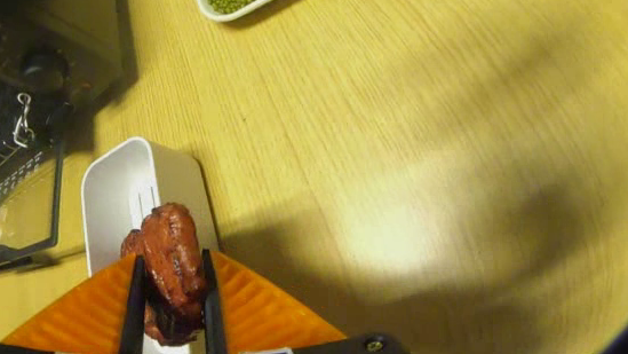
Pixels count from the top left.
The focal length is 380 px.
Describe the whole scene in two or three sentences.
A gripper with orange and black fingers holds a reddish-brown item that looks like roasted meat over a white container on a light wood-grain table. A dark appliance that looks like a toaster oven stands at the left. Part of a white dish with something green in it shows at the top edge.
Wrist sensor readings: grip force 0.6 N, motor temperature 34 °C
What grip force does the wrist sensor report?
The grip force is 0.6 N.
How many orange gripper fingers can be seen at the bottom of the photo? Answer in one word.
Two
I'd like the distance from the camera to the point at (314, 101).
Depth: 0.193m.
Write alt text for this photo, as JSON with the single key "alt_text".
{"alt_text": "A gripper holding a reddish-brown piece of food over a white container on a wooden table"}
Verify: the wooden table @ (461, 84) has smaller depth from the camera than the white tray @ (129, 198). Reply YES or NO.
YES
